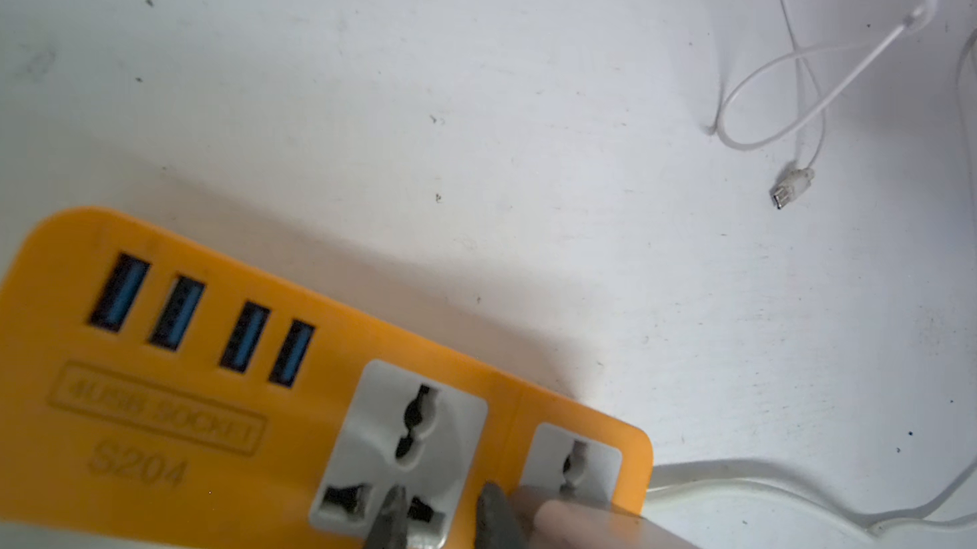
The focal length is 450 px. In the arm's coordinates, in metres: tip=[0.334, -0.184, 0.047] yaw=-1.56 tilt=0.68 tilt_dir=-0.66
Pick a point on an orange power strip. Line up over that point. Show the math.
Orange power strip: at (146, 413)
Where the gripper would land: (435, 493)
Error right in the picture ≈ -0.056 m
Error up in the picture ≈ 0.025 m
Picture right, in the arm's axes = (cos(yaw), sin(yaw)) = (cos(-1.56), sin(-1.56)) = (0.011, -1.000)
Picture up, in the arm's axes = (-sin(yaw), cos(yaw)) = (1.000, 0.011)
Move = error right * picture right + error up * picture up = -0.056 * (0.011, -1.000) + 0.025 * (1.000, 0.011) = (0.024, 0.056) m
New position = tip + move = (0.334, -0.184) + (0.024, 0.056) = (0.358, -0.128) m
Length of the move = sqrt(0.024^2 + 0.056^2) = 0.061 m
Lined up already (within 0.02 m)? 0.061 >= 0.02, so no
